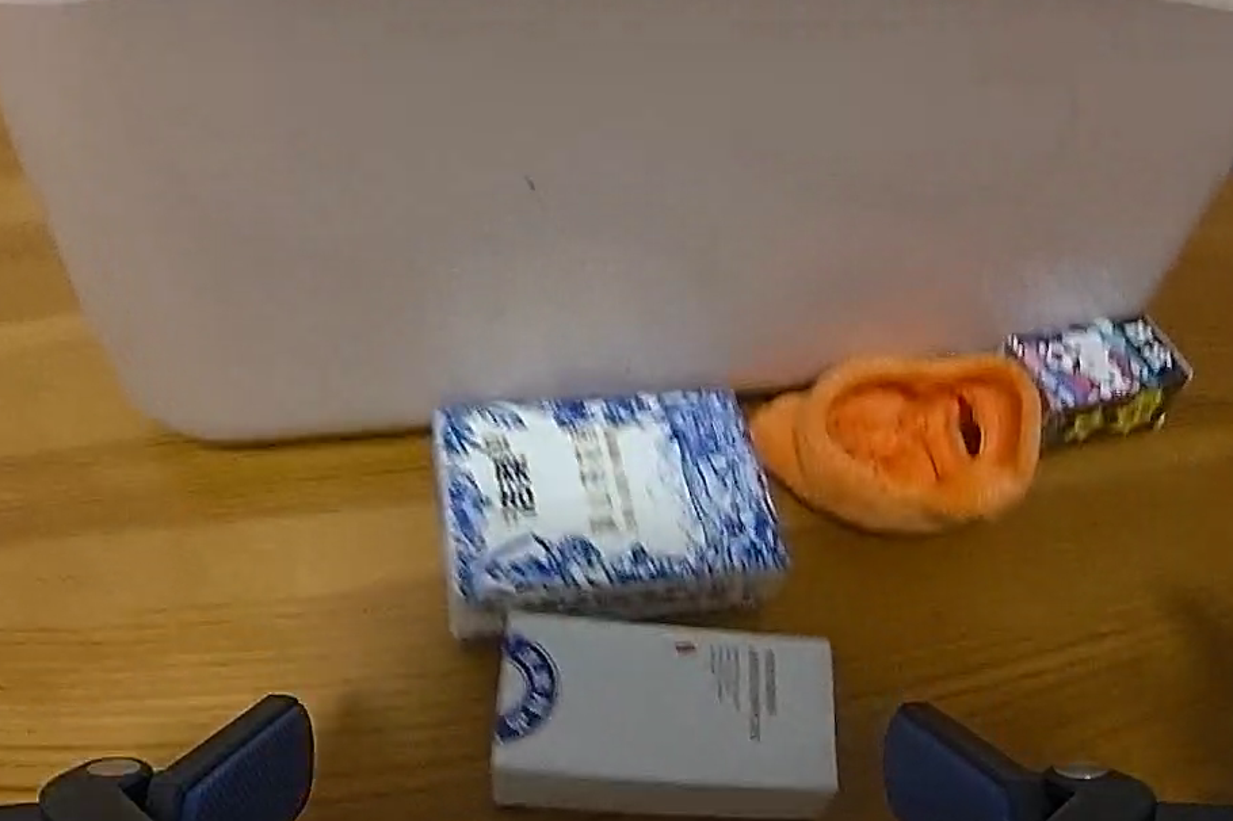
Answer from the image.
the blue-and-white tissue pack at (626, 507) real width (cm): 6.3
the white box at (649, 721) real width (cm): 3.4
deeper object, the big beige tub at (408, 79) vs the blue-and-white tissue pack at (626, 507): blue-and-white tissue pack
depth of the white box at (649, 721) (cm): 17.1
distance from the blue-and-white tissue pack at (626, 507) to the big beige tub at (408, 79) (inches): 3.5
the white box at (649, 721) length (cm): 5.9
